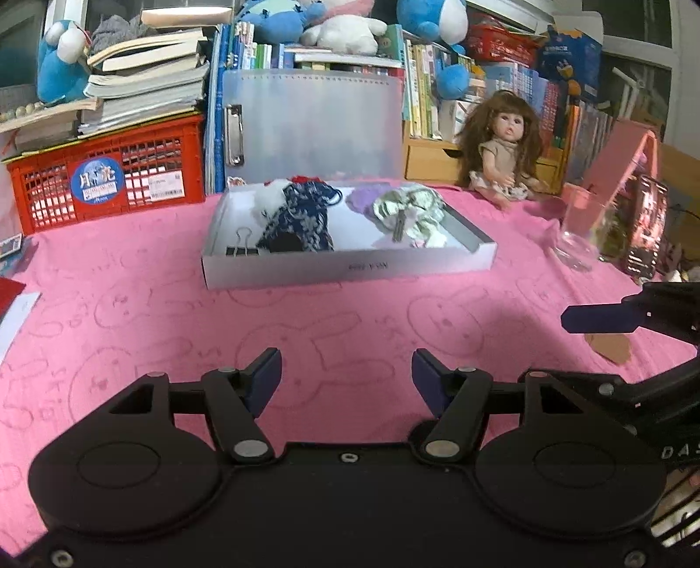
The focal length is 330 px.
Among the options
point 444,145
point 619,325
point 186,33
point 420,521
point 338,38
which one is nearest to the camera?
point 420,521

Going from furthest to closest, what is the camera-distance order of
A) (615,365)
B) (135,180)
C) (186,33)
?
(135,180), (186,33), (615,365)

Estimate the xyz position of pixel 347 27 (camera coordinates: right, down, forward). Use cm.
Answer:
(-0.2, -48.1, 50.0)

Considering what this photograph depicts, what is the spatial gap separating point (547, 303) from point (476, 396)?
0.28m

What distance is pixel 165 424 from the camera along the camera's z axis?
0.195 feet

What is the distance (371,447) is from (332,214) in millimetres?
407

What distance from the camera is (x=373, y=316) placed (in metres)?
0.27

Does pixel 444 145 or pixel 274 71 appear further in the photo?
pixel 444 145

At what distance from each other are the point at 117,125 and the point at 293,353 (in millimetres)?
432

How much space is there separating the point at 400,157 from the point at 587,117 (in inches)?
24.14

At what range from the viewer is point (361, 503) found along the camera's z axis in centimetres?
4.5

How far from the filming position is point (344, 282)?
0.30 m

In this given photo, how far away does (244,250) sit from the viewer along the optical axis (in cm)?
32.0

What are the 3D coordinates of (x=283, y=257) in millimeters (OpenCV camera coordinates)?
(-57, -15, 280)

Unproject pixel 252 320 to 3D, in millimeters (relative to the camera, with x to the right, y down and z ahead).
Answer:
(-76, 36, 251)

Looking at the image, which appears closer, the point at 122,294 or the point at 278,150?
the point at 122,294

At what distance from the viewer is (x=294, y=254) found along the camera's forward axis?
281mm

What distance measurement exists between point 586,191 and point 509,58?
1.440ft

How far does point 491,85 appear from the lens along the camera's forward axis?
59.6 centimetres

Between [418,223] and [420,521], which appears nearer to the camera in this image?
[420,521]

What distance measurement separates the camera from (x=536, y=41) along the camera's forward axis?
0.59m

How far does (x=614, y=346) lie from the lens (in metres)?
0.24

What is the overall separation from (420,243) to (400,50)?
1.401ft
